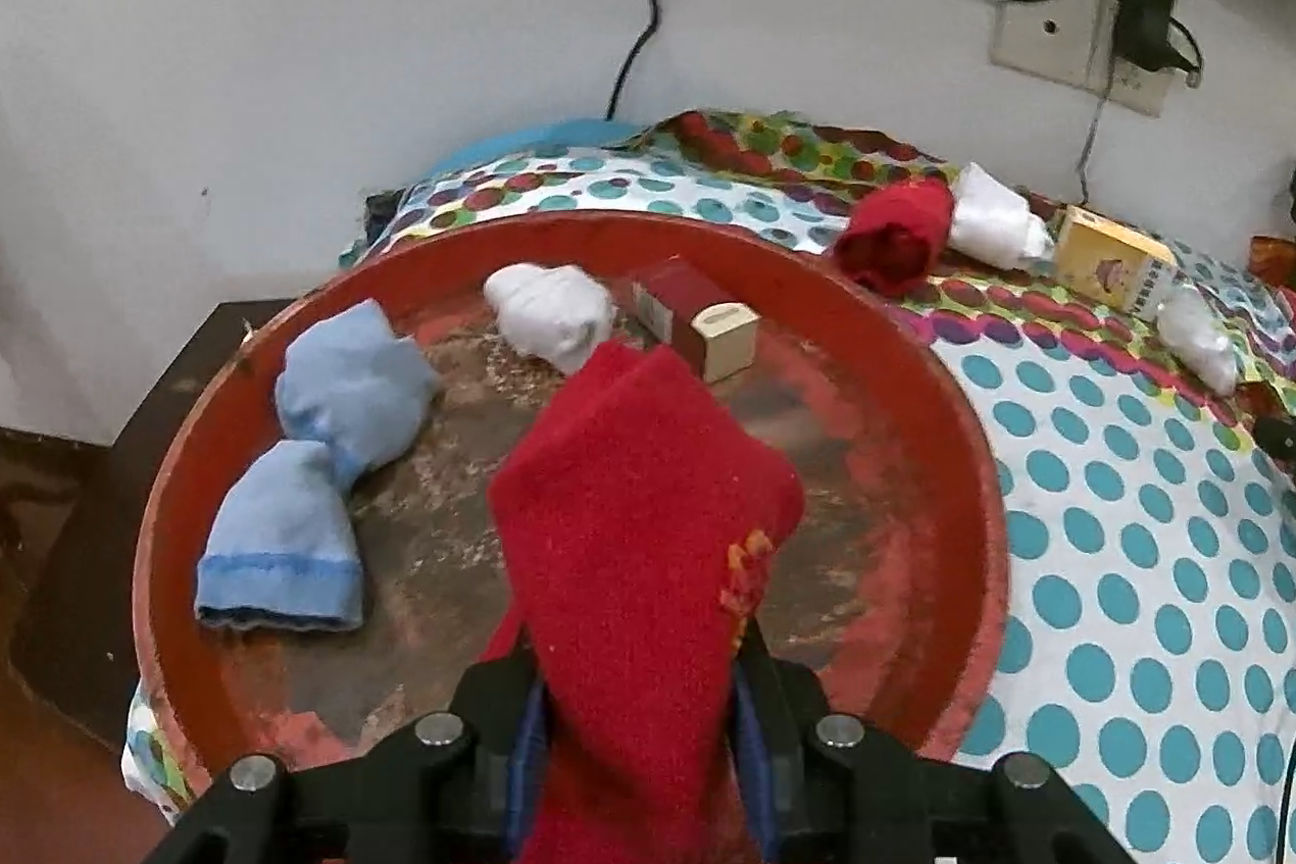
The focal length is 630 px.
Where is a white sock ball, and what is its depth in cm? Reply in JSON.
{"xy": [552, 315], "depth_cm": 26.1}
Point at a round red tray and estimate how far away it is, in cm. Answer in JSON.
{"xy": [965, 453], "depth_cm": 20.7}
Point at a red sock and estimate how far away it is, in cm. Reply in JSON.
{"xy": [649, 514], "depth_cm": 9.6}
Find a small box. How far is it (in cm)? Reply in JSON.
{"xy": [726, 341], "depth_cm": 26.5}
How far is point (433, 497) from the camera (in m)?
0.24
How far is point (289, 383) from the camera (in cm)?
21.6
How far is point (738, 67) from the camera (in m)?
0.40
